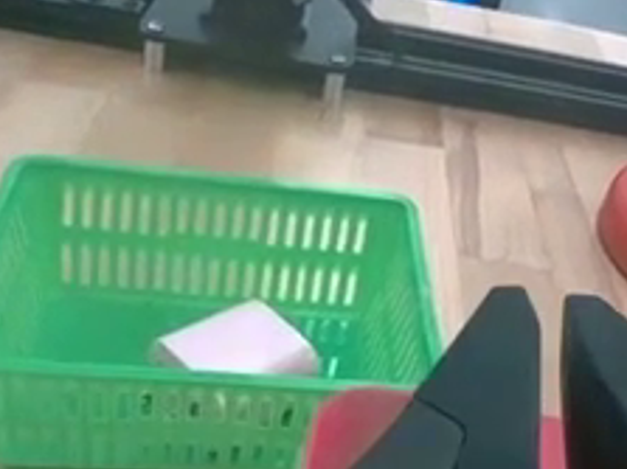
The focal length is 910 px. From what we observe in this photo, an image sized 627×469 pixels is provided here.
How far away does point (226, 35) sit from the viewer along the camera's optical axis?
55.5cm

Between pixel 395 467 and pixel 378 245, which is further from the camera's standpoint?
pixel 378 245

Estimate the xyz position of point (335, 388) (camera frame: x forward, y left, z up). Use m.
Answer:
(0.289, -0.008, -0.048)

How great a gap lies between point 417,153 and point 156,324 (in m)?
0.207

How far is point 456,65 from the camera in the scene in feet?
1.963

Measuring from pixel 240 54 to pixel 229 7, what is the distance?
0.114 feet

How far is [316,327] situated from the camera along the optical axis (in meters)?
0.390

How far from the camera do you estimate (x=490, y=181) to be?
512mm

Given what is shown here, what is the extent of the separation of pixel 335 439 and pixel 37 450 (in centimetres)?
10.4

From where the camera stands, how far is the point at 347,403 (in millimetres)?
261

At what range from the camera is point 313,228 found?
379 millimetres

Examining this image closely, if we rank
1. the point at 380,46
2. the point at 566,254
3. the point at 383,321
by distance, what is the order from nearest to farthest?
the point at 383,321 → the point at 566,254 → the point at 380,46

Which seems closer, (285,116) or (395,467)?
(395,467)

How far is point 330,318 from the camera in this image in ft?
1.287

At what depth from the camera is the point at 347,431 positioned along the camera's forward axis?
260mm

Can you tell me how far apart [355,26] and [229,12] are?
0.082 meters

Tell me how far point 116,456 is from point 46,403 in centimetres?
3.0

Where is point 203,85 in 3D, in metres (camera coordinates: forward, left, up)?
(0.556, 0.062, 0.089)

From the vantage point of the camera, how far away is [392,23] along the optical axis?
0.616 meters

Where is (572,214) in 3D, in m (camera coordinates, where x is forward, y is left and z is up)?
(0.495, -0.145, 0.011)

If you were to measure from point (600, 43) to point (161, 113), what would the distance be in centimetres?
36.5

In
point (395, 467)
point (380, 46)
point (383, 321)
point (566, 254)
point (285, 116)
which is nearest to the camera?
point (395, 467)

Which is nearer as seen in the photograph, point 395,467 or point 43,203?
point 395,467
